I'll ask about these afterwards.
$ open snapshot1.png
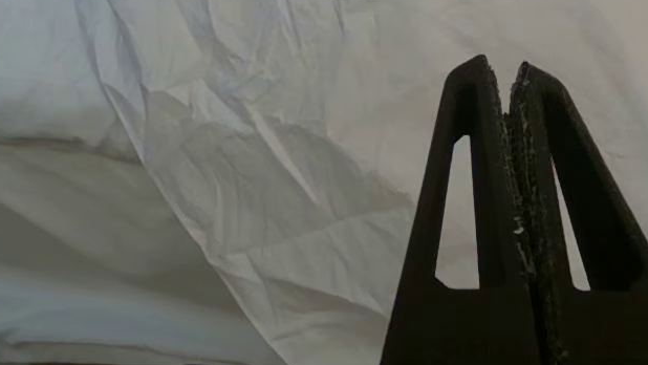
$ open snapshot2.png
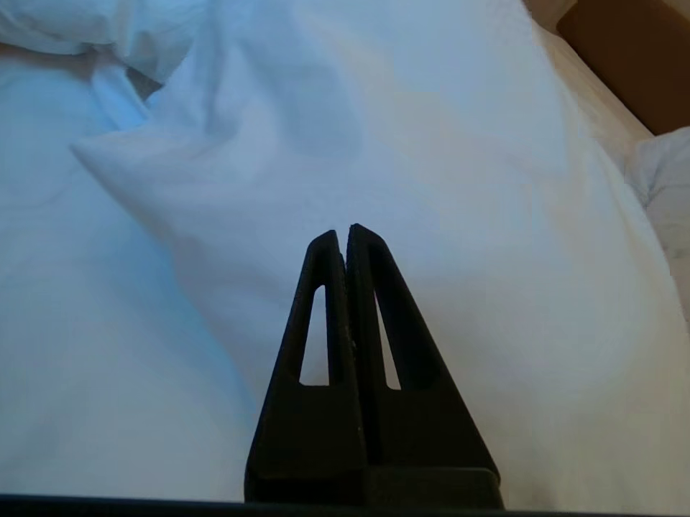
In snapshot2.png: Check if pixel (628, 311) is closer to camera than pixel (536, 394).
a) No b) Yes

a

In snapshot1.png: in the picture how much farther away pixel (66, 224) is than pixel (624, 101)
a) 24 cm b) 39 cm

a

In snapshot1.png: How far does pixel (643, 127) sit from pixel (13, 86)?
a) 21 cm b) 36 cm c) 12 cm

b

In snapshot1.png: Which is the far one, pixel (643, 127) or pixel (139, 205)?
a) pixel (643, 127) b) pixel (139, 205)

b

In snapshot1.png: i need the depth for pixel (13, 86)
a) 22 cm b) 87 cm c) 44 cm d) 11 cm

c

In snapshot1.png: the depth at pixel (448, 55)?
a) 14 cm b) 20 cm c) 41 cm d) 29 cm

d

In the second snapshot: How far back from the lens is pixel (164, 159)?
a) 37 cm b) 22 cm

b

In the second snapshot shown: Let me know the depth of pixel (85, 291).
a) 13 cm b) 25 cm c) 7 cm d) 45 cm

b

